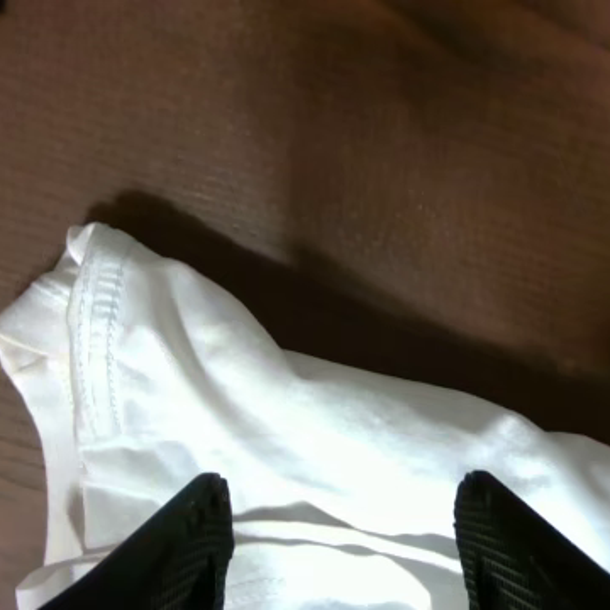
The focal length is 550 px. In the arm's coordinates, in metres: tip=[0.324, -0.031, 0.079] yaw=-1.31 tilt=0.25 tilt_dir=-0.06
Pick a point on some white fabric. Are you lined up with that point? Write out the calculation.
White fabric: at (168, 397)
Where the gripper would land: (322, 357)
Offset right in the picture: about -0.047 m
Offset up in the picture: about -0.011 m
Picture right, in the arm's axes = (cos(yaw), sin(yaw)) = (cos(-1.31), sin(-1.31)) = (0.258, -0.966)
Picture up, in the arm's axes = (-sin(yaw), cos(yaw)) = (0.966, 0.258)
Move = offset right * picture right + offset up * picture up = -0.047 * (0.258, -0.966) + (-0.011) * (0.966, 0.258) = (-0.023, 0.043) m
Goal = tip + move = (0.324, -0.031) + (-0.023, 0.043) = (0.301, 0.012) m
Distance to move = sqrt((-0.023)^2 + 0.043^2) = 0.049 m
Lined up (within 0.02 m)? 0.049 >= 0.02, so no
